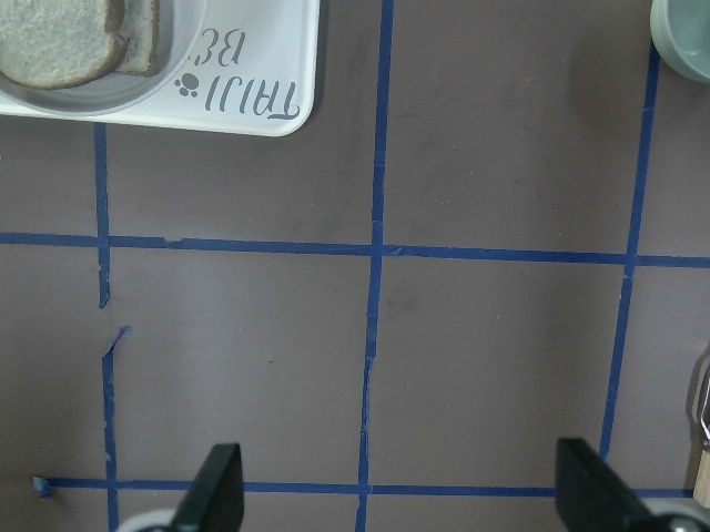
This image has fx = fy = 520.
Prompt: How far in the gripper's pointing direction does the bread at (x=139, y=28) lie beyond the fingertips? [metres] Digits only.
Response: 0.238

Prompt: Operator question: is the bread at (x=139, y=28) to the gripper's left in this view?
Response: Yes.

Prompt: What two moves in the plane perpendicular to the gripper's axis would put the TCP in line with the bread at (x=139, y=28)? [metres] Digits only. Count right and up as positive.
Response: [-0.171, 0.206]

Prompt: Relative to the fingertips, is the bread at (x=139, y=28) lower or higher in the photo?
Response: Higher.

